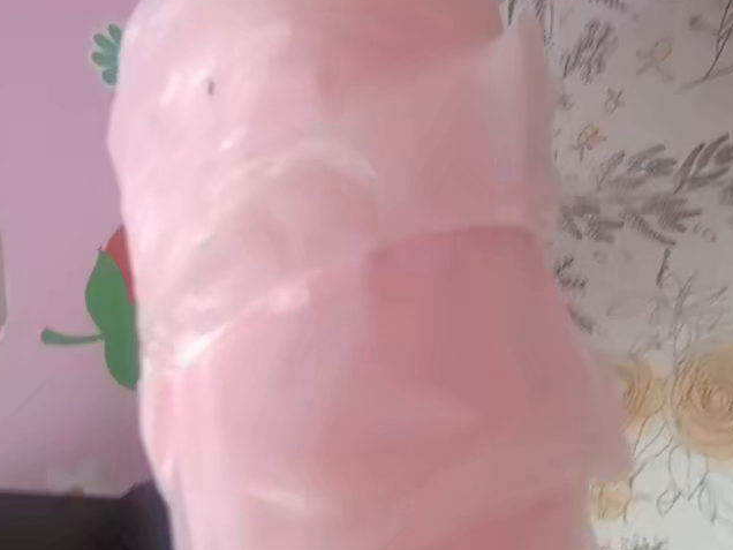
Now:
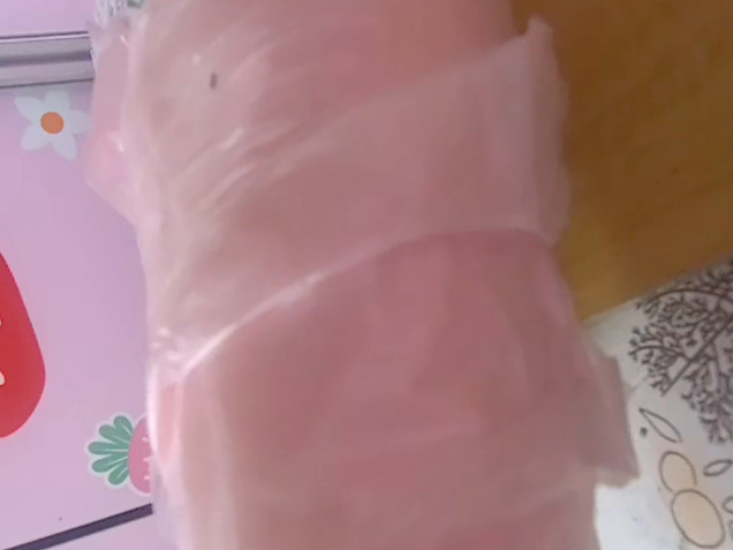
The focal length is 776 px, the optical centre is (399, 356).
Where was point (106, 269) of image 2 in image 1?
out of view
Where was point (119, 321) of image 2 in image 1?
out of view
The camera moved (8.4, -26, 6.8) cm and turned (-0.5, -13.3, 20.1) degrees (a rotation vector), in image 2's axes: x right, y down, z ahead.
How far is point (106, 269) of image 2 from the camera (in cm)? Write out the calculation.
In image 1: out of view, so can't triangulate
Estimated depth ≈ 68.0 cm
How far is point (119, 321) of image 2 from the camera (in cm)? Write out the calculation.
In image 1: out of view, so can't triangulate
Estimated depth ≈ 68.0 cm
